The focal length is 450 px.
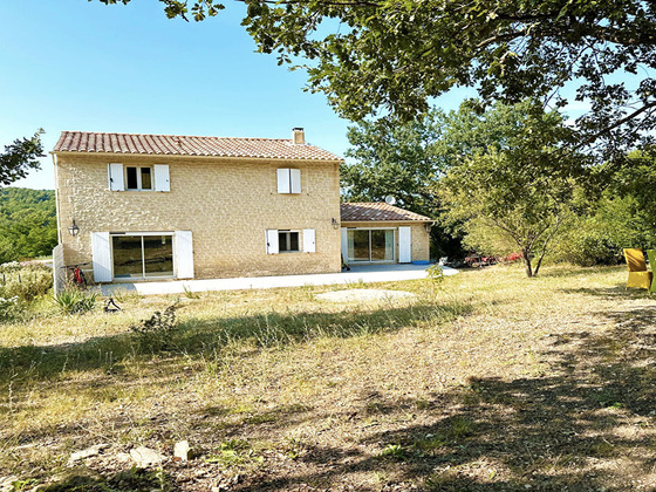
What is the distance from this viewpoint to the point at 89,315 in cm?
959

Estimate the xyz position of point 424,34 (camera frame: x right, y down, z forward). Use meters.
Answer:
(0.88, -1.92, 4.06)

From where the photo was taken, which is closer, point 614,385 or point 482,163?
point 614,385

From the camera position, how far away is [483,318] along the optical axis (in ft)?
22.4

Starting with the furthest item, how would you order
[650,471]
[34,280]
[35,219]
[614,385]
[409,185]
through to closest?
[35,219], [409,185], [34,280], [614,385], [650,471]

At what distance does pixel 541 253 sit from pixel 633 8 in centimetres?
1002

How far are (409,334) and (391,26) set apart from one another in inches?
153

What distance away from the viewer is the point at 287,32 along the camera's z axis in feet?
16.2

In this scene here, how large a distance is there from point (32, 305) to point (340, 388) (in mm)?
9876

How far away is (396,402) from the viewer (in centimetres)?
368

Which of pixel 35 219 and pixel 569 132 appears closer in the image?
pixel 569 132

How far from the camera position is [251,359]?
5.42 metres

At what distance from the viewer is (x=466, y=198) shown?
13.5 m

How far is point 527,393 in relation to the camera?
12.0 feet

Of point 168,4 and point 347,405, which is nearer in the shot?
point 347,405

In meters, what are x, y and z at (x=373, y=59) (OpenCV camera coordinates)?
(0.48, -1.93, 4.68)

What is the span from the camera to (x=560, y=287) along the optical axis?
10.4 metres

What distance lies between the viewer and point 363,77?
527 centimetres

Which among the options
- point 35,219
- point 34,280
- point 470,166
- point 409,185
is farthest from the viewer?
point 35,219

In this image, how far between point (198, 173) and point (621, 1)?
1514 centimetres

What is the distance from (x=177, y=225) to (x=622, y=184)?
14.5 metres

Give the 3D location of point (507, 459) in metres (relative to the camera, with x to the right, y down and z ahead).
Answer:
(1.04, 1.24, 2.54)

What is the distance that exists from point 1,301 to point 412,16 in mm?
9715
